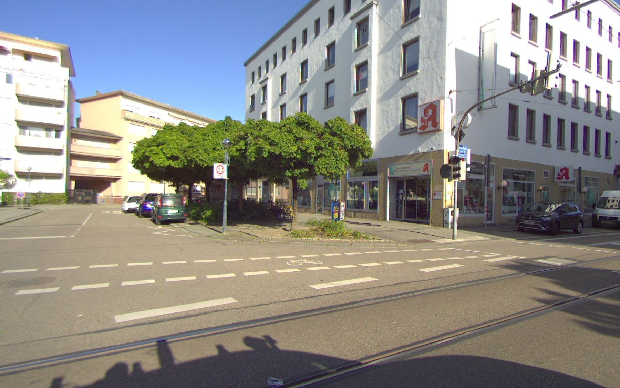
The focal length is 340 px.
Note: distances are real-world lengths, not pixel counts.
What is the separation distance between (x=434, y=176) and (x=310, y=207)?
1304 centimetres

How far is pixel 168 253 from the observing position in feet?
28.9

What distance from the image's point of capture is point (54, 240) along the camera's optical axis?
1094 cm

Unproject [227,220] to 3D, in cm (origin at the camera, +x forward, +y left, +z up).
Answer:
(1923, 464, -146)

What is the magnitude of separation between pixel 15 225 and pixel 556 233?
25325mm

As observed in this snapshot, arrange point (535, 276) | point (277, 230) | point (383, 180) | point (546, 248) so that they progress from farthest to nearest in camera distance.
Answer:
point (383, 180) > point (277, 230) > point (546, 248) > point (535, 276)

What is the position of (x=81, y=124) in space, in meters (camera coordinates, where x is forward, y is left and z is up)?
(53.69, 35.86, 10.48)

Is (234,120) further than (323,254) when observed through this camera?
Yes

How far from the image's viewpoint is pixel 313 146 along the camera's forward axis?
13.2 meters

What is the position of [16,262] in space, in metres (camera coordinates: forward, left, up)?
(7.32, 6.29, -1.42)

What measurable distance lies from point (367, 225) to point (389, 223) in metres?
1.93

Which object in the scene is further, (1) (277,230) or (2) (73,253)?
(1) (277,230)

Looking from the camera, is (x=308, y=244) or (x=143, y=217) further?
(x=143, y=217)

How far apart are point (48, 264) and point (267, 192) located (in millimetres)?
31435

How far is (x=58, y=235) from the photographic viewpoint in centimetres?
1227

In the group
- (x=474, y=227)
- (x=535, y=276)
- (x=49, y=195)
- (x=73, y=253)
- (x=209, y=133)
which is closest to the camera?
(x=535, y=276)

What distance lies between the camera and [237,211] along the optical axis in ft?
68.2

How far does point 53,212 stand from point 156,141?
9.51 m

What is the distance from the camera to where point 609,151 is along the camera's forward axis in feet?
97.1

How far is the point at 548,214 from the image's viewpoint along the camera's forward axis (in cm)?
1653

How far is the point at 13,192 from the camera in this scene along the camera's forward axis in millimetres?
36810

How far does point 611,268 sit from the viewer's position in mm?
7689

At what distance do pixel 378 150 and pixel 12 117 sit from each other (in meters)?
42.2
